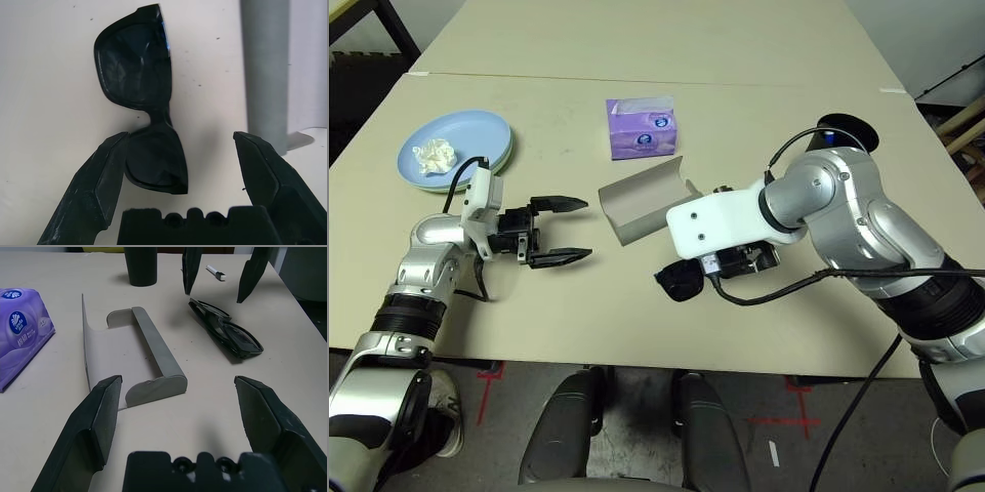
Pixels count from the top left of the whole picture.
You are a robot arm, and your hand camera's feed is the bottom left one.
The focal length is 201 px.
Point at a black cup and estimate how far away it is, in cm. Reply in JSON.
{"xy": [141, 265], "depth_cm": 39.9}
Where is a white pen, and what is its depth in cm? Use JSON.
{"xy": [215, 272], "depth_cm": 46.4}
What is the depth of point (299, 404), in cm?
17.2
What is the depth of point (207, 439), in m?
0.15
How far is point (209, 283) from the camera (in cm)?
42.5
